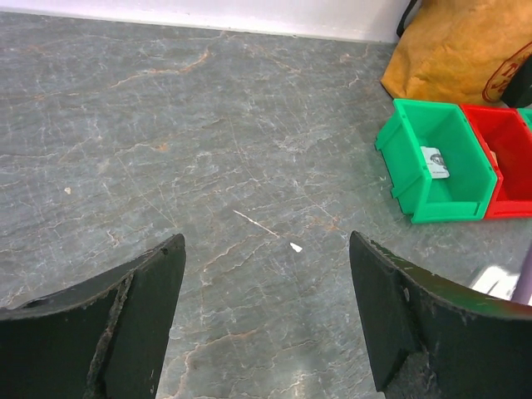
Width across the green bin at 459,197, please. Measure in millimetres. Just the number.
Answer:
136
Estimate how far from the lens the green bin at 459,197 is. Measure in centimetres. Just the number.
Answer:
50.4
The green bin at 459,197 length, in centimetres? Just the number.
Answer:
19.9
